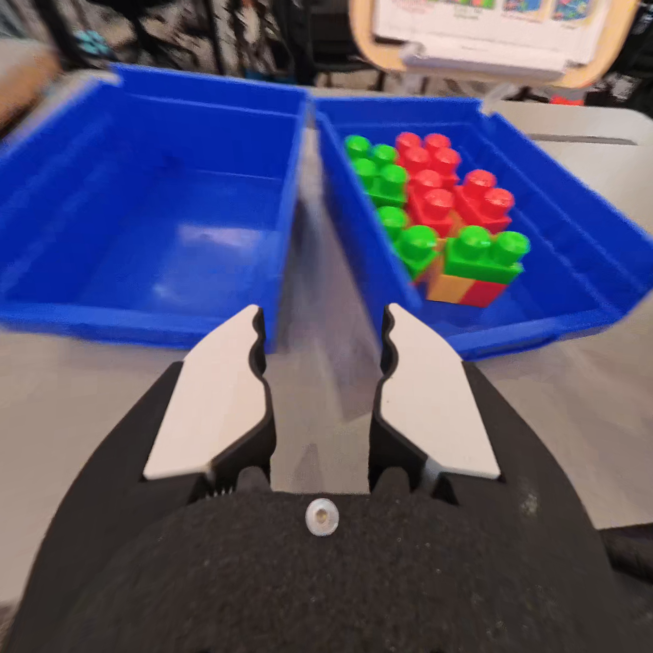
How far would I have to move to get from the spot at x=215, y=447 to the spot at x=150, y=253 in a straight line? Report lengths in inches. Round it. 12
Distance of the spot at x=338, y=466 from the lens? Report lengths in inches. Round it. 8
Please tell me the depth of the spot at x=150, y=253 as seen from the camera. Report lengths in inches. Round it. 11
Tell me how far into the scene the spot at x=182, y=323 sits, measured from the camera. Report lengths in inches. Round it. 8
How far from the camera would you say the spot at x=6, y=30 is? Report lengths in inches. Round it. 29
